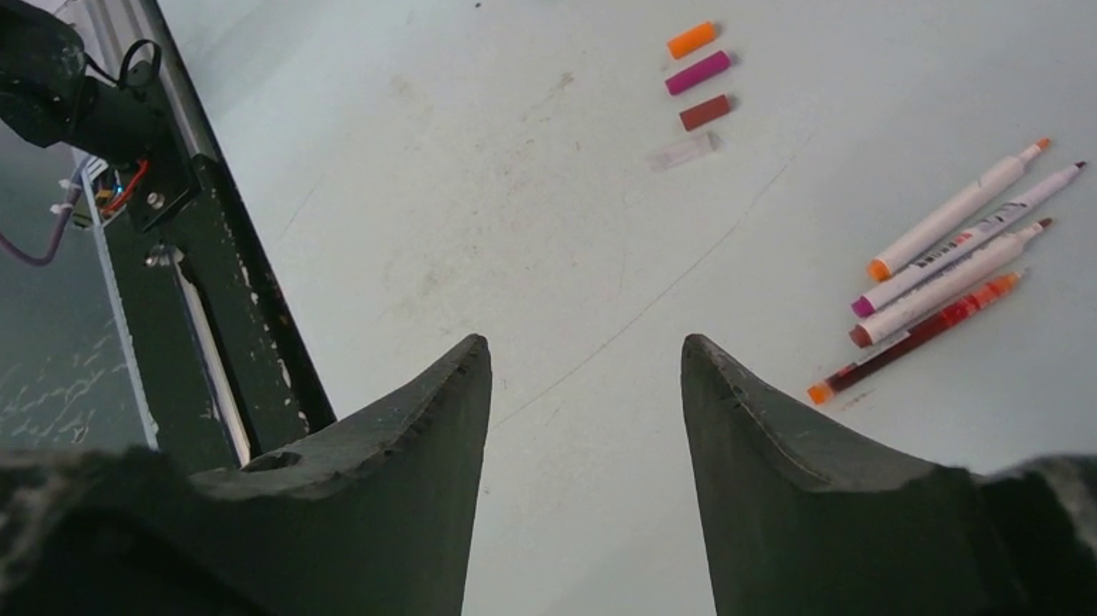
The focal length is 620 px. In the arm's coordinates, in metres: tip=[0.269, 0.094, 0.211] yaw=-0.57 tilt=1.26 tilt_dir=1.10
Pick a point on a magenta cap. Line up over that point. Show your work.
Magenta cap: at (717, 61)
Where the gripper would land: (712, 434)
Error right in the image ≈ 0.025 m
Error up in the image ≈ 0.228 m
Image right, in the arm's axes = (cos(yaw), sin(yaw)) = (cos(-0.57), sin(-0.57)) = (0.842, -0.540)
Image up, in the arm's axes = (-sin(yaw), cos(yaw)) = (0.540, 0.842)
Move = error right * image right + error up * image up = 0.025 * (0.842, -0.540) + 0.228 * (0.540, 0.842) = (0.144, 0.178) m
Goal = tip + move = (0.269, 0.094) + (0.144, 0.178) = (0.413, 0.272) m
Length of the move = sqrt(0.144^2 + 0.178^2) = 0.229 m
Already lined up (within 0.02 m)? 0.229 >= 0.02, so no
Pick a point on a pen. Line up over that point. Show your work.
Pen: at (1006, 171)
Where the gripper would land: (712, 434)
Error right in the image ≈ 0.163 m
Error up in the image ≈ 0.122 m
Image right, in the arm's axes = (cos(yaw), sin(yaw)) = (cos(-0.57), sin(-0.57)) = (0.842, -0.540)
Image up, in the arm's axes = (-sin(yaw), cos(yaw)) = (0.540, 0.842)
Move = error right * image right + error up * image up = 0.163 * (0.842, -0.540) + 0.122 * (0.540, 0.842) = (0.203, 0.015) m
Goal = tip + move = (0.269, 0.094) + (0.203, 0.015) = (0.472, 0.109) m
Length of the move = sqrt(0.203^2 + 0.015^2) = 0.204 m
Already lined up (within 0.02 m)? 0.204 >= 0.02, so no
